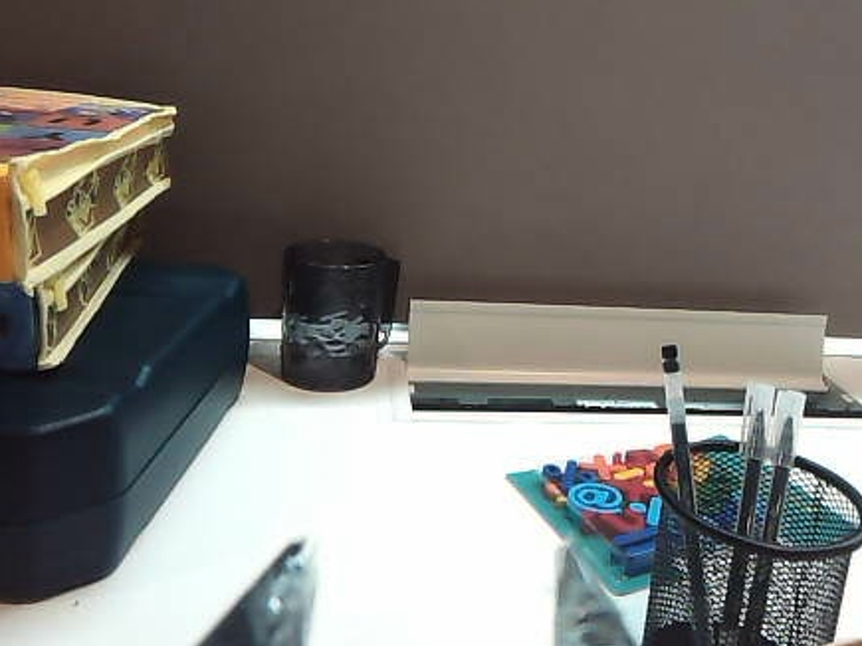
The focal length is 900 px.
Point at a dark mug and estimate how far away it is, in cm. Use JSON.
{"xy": [337, 282], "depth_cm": 66.3}
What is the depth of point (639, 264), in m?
0.79
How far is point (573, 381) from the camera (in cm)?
74.4
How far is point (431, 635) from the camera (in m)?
0.42
